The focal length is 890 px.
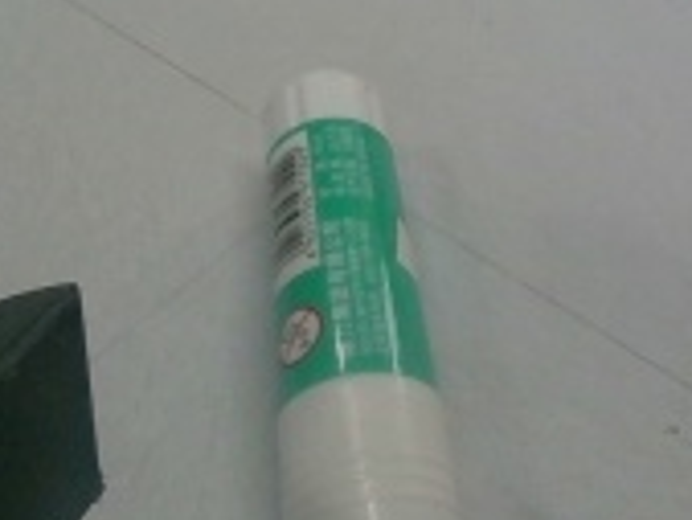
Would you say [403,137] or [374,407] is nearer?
[374,407]

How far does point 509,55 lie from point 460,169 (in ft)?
0.132

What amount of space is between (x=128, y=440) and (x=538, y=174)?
99 mm

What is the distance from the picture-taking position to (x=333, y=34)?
22.5cm

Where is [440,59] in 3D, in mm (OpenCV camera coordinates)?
(23, -48, 215)

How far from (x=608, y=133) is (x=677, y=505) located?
0.284 ft

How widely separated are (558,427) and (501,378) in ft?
0.044

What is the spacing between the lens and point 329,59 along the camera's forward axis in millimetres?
219

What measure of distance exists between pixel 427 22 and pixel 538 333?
0.318 ft

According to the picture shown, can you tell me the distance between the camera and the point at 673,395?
15.3cm

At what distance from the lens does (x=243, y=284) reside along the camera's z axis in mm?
177

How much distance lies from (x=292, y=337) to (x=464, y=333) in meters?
0.040

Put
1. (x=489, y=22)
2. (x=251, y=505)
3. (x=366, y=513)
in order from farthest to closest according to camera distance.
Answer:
(x=489, y=22)
(x=251, y=505)
(x=366, y=513)

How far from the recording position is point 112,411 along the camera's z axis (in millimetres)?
161

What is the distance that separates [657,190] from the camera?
18.3 centimetres

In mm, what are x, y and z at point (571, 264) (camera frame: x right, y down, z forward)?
(44, 1, 173)

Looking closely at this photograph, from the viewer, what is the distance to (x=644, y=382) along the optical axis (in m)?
0.155

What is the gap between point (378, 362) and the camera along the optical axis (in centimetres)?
13.3

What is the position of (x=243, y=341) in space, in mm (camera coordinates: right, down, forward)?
(-19, 15, 168)

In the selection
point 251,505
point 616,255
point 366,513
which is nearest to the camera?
point 366,513

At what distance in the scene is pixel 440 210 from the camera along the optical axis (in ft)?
0.605

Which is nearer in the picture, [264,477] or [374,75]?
[264,477]

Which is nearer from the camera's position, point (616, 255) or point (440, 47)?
point (616, 255)
